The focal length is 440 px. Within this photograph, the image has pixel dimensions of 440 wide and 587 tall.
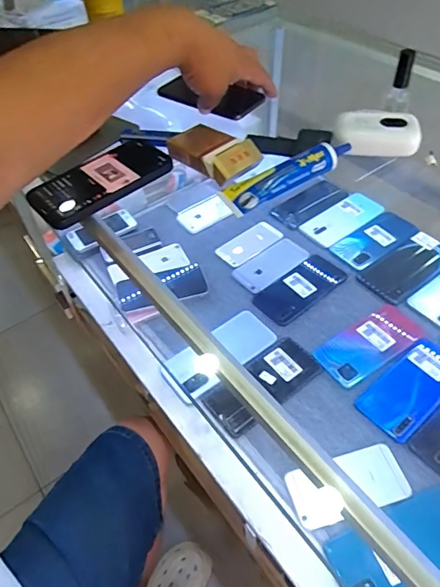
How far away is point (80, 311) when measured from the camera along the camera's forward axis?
2.687 feet

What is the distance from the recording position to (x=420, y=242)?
774 millimetres

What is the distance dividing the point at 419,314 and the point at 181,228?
430 millimetres

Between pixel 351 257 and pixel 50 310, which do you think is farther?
pixel 50 310

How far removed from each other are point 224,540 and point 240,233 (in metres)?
0.746

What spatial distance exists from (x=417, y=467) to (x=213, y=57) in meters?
0.516

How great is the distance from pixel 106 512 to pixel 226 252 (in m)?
0.444

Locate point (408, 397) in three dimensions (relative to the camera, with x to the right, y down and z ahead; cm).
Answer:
(24.6, 13.5, 58.0)

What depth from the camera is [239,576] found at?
1009mm

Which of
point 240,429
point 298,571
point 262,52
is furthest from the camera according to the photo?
point 262,52

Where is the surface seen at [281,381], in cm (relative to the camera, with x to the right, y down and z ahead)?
(8.4, 12.0, 60.5)

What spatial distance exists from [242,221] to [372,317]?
0.977 feet

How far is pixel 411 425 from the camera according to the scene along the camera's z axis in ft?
1.820

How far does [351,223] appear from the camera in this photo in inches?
31.69

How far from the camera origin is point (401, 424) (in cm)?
55.7

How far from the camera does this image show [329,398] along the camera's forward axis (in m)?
0.590

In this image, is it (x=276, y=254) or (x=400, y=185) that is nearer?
(x=276, y=254)

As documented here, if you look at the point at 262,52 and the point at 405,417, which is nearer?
the point at 405,417

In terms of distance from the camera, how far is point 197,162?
0.466 metres

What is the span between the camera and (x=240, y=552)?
1039 millimetres

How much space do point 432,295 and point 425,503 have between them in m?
0.315

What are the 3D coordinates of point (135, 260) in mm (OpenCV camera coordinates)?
(-75, -30, 398)

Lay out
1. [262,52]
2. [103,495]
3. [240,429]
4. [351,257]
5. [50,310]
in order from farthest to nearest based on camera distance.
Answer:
[50,310] → [262,52] → [351,257] → [103,495] → [240,429]
